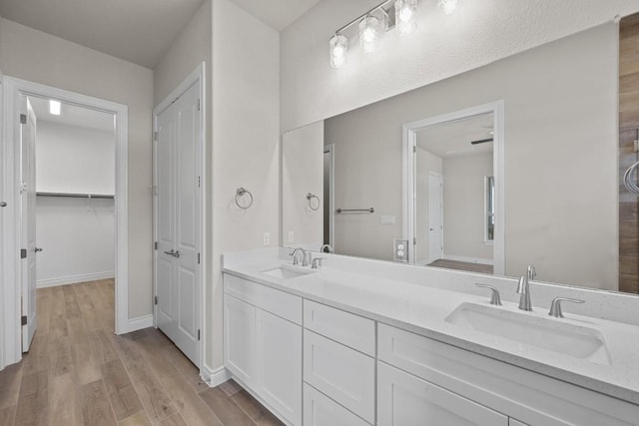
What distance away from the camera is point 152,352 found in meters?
2.48

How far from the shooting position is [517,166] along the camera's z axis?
4.14ft

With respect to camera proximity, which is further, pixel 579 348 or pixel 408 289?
pixel 408 289

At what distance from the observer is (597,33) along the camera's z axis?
3.60 ft

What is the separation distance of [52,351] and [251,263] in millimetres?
2022

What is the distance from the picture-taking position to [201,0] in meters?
2.09

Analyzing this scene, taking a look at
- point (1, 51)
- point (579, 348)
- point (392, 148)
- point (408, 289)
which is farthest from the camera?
point (1, 51)

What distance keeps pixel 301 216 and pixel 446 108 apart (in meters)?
1.30

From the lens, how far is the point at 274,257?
7.79 ft

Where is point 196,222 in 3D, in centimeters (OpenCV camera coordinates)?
(-97, 8, 220)

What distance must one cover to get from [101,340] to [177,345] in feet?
2.63

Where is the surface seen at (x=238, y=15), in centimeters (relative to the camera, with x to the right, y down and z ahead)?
(-62, -151, 213)

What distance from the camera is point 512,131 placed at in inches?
50.2

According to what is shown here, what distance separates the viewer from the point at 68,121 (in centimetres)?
450

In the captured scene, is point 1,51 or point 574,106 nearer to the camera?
point 574,106

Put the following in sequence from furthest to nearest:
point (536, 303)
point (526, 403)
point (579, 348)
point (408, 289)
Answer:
1. point (408, 289)
2. point (536, 303)
3. point (579, 348)
4. point (526, 403)

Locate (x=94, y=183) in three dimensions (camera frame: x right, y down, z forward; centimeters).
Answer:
(-399, -53, 496)

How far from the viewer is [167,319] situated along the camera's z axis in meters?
2.73

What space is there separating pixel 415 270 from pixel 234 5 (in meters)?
2.29

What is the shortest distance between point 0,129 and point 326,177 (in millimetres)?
2538

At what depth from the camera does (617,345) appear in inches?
33.9

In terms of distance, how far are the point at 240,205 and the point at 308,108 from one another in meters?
0.92

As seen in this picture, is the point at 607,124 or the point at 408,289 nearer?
the point at 607,124
